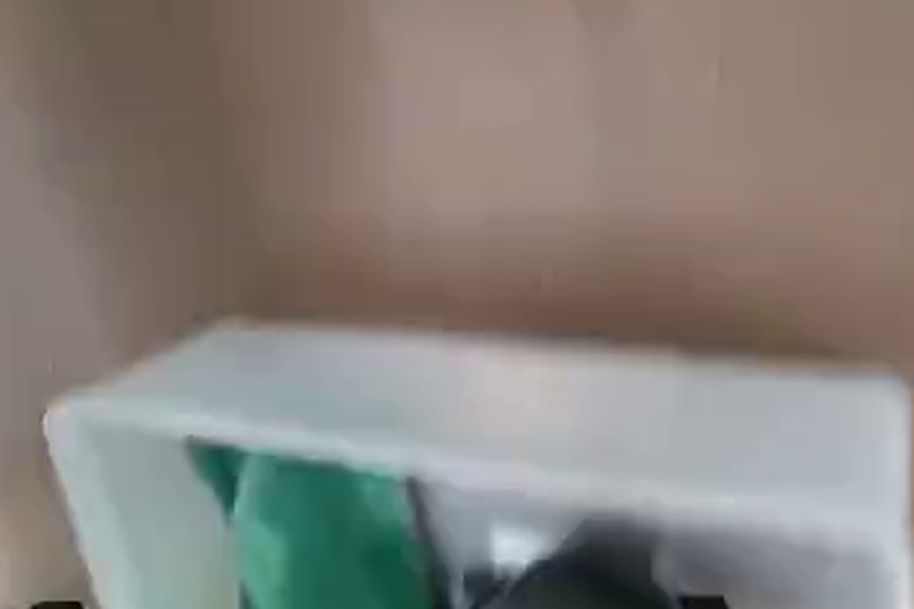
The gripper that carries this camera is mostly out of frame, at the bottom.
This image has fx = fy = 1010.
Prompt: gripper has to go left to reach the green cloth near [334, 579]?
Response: Yes

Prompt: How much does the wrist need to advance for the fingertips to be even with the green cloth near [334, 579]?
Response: 27.8 cm

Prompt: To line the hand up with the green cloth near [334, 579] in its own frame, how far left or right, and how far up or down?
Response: Left 4.2 cm, then down 12.4 cm

